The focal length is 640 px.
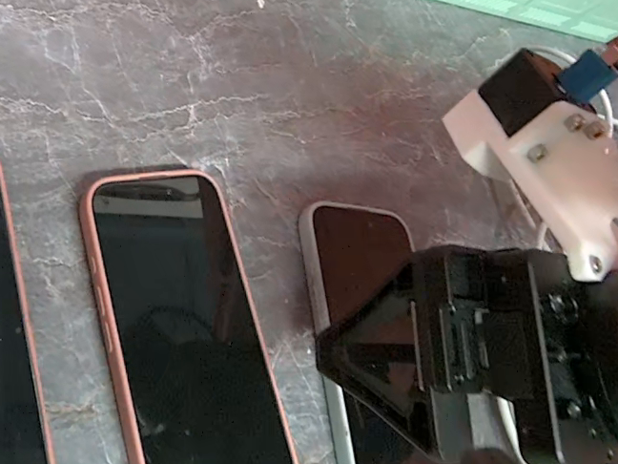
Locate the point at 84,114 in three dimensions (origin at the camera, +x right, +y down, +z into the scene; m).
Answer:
(-0.109, -0.053, 0.294)

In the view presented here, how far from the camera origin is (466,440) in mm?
265

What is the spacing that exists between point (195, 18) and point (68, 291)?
0.177 m

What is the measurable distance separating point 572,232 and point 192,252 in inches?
6.06

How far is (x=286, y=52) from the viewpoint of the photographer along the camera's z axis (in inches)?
16.00

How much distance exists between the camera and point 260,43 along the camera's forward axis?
39.4 cm

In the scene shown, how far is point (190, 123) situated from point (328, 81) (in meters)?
0.121

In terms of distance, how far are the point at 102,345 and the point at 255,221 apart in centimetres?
10.9

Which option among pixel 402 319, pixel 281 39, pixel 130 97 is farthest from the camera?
pixel 281 39

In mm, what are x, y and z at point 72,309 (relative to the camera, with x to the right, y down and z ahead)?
(-100, 31, 263)

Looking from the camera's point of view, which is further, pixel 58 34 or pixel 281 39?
pixel 281 39

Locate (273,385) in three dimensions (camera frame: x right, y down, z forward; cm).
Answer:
(-2.0, 6.3, 31.1)

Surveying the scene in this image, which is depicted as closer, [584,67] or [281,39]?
[584,67]

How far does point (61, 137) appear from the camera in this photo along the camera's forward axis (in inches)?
11.10

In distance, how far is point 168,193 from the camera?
30.2 cm

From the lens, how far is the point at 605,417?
264 millimetres

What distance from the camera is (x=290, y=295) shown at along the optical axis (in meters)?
0.347

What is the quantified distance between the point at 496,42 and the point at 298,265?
32.5cm

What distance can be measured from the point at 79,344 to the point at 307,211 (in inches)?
5.75

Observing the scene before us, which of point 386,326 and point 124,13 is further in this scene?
point 124,13

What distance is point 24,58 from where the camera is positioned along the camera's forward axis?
280 mm

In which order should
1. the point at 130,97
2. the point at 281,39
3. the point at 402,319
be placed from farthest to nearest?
1. the point at 281,39
2. the point at 130,97
3. the point at 402,319

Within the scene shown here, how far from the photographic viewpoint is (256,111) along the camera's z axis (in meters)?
0.372
